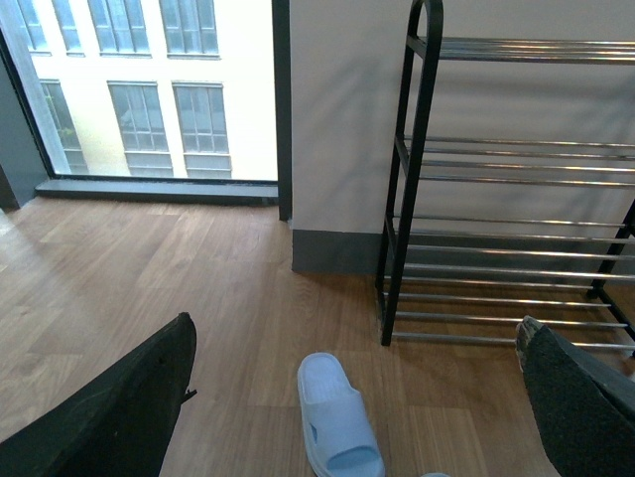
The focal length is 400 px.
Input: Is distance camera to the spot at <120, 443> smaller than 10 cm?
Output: yes
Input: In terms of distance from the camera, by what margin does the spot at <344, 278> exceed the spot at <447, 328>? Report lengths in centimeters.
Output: 13 cm
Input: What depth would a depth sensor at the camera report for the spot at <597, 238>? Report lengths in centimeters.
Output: 83 cm
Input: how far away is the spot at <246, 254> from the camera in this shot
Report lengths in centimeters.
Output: 101 cm
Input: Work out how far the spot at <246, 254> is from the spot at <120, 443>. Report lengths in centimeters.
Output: 95 cm
